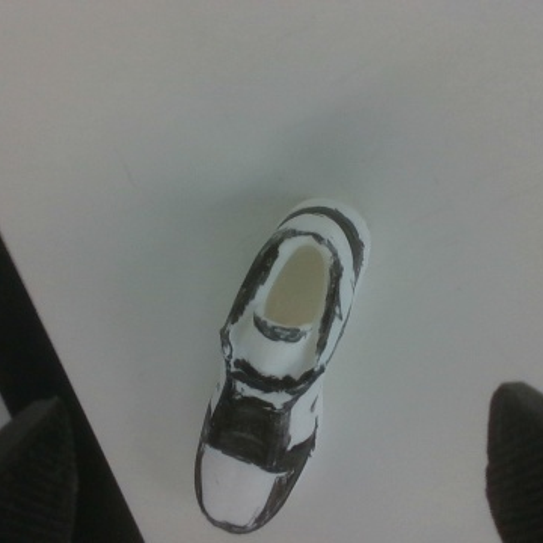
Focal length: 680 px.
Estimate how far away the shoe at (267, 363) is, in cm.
27.3
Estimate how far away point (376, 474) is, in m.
0.331
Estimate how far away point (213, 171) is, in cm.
34.6
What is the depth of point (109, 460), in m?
0.369
